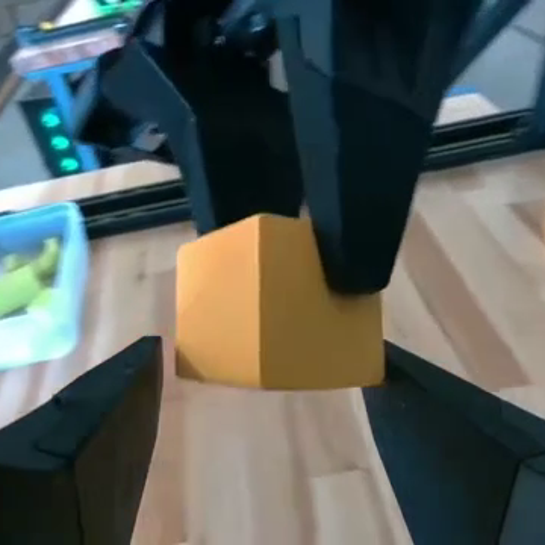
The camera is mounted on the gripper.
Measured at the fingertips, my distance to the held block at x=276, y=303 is 2.9 centimetres.
